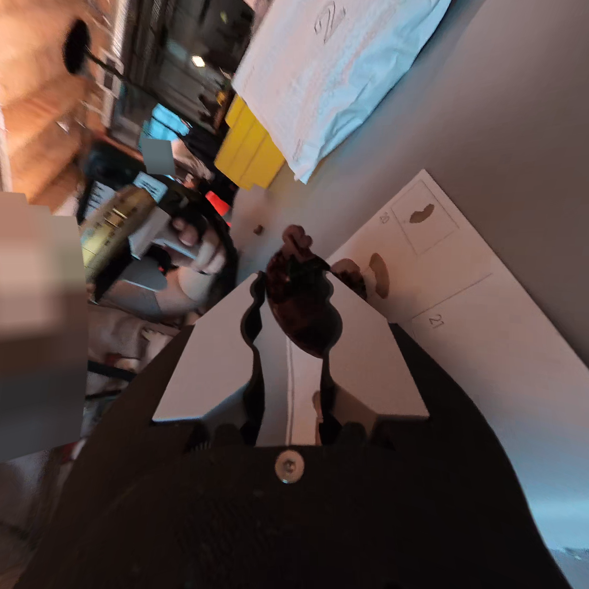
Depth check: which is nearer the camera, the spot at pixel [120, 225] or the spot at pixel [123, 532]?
the spot at pixel [123, 532]
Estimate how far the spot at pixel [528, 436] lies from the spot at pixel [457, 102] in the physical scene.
about 20.4 cm
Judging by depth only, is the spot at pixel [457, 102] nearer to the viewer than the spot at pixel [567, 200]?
no
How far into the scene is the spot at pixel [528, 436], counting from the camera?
about 9.1 cm
